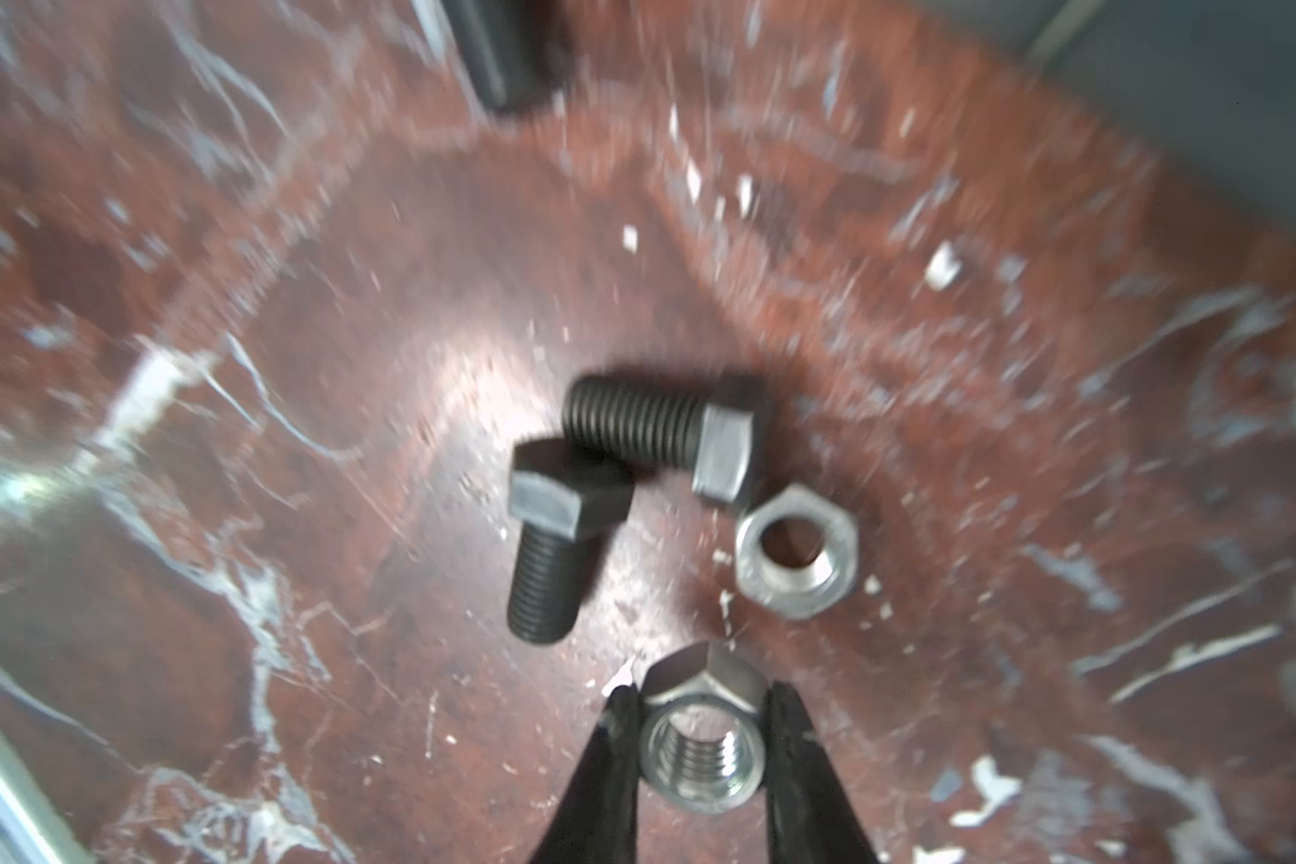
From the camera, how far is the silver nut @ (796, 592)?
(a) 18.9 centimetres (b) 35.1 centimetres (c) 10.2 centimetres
c

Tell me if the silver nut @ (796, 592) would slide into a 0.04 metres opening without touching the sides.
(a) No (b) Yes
b

